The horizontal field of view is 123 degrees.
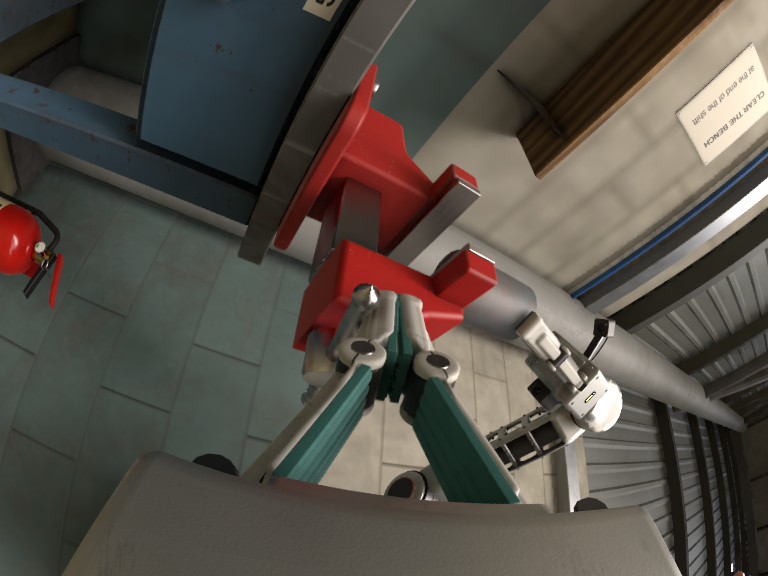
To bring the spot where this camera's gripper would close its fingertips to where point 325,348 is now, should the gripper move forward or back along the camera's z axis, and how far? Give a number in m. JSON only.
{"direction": "forward", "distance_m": 0.029}

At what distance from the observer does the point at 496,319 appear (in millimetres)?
307

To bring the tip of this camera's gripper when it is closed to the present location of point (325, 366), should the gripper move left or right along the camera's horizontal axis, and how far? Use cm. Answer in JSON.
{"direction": "left", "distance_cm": 3.7}

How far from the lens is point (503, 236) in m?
1.285

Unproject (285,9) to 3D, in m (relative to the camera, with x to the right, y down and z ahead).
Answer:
(-0.070, -0.199, 0.196)

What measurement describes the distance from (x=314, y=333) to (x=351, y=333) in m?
0.048

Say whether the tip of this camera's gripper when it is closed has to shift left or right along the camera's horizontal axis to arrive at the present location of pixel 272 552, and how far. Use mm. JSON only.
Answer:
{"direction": "left", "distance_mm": 19}

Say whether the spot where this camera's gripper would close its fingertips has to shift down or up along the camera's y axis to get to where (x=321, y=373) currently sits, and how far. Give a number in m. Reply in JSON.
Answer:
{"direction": "down", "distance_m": 0.029}

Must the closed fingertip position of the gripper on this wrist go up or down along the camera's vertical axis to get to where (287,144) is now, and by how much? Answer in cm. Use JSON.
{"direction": "up", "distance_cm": 13.5}

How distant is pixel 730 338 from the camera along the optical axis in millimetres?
2392

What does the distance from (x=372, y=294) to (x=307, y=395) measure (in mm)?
138

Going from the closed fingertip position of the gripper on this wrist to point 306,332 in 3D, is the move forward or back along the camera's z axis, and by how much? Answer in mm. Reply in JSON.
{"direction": "forward", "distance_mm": 48}

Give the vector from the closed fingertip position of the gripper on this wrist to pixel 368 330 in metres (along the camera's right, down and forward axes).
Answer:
(-0.011, -0.002, -0.030)

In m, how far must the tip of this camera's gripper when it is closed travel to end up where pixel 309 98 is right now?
0.180

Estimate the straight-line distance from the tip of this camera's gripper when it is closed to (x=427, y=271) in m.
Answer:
0.976

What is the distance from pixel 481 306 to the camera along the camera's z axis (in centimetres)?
29.6

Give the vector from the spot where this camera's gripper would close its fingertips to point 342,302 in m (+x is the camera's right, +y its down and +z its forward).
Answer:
(-0.027, -0.011, 0.022)

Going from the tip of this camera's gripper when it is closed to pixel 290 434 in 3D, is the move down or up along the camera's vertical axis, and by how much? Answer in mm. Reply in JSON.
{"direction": "down", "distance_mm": 20}

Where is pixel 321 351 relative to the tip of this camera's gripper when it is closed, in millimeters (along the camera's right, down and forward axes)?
(-40, 17, 28)
